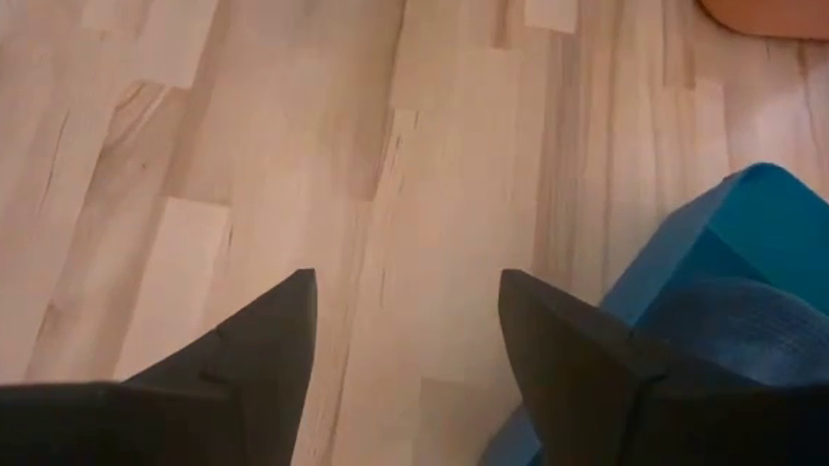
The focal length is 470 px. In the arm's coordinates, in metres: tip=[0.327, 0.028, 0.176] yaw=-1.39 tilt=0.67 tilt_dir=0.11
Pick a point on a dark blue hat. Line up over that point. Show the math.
Dark blue hat: pixel (760, 325)
Where the gripper would land: (368, 332)
Offset right in the image ≈ 0.211 m
Offset up in the image ≈ 0.001 m
Image right, in the arm's axes = (cos(yaw), sin(yaw)) = (cos(-1.39), sin(-1.39)) = (0.180, -0.984)
Image up, in the arm's axes = (-sin(yaw), cos(yaw)) = (0.984, 0.180)
Move = offset right × image right + offset up × image up = 0.211 × (0.180, -0.984) + 0.001 × (0.984, 0.180) = (0.039, -0.207) m
Goal = tip + move = (0.327, 0.028) + (0.039, -0.207) = (0.366, -0.179) m
Length of the move = √(0.039² + (-0.207)²) = 0.211 m
Lined up before moving (within 0.02 m)? 0.211 ≥ 0.02, so no
